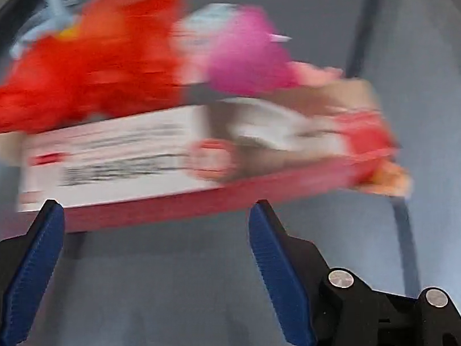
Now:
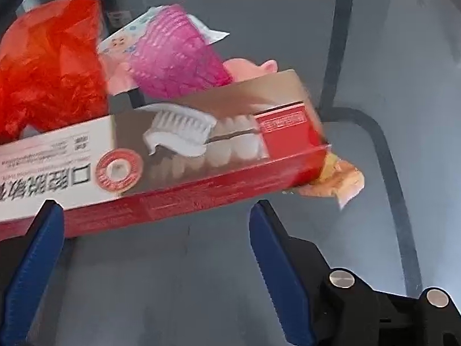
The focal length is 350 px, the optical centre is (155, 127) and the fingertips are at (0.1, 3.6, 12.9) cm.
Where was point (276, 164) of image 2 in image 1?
[337, 165]
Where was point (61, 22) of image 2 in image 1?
[145, 7]
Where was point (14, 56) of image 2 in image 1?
[95, 35]
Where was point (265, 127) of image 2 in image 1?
[343, 128]
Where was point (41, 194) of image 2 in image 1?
[122, 180]
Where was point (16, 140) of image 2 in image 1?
[87, 123]
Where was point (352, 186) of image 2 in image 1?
[405, 188]
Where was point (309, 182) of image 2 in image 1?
[363, 183]
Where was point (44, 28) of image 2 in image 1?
[128, 11]
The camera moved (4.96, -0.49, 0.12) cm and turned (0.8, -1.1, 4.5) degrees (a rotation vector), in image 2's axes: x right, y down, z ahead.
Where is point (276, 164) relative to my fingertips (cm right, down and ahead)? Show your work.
In image 1: (337, 165)
Lens distortion: too large to triangulate
Depth ≈ 15.7 cm
Right of the camera ≈ 5.7 cm
Down from the camera ≈ 1.7 cm
From the fingertips = (right, down, depth) - fingertips = (5.7, 1.7, 15.7) - (0.1, 3.6, 12.9) = (5.6, -1.9, 2.8) cm
Between the fingers? no
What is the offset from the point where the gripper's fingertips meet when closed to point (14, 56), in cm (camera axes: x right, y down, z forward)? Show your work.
In image 1: (95, 35)
Lens distortion: too large to triangulate
Depth ≈ 19.4 cm
Right of the camera ≈ -8.4 cm
Down from the camera ≈ -4.3 cm
From the fingertips = (right, down, depth) - fingertips = (-8.4, -4.3, 19.4) - (0.1, 3.6, 12.9) = (-8.5, -7.9, 6.5) cm
Between the fingers? no
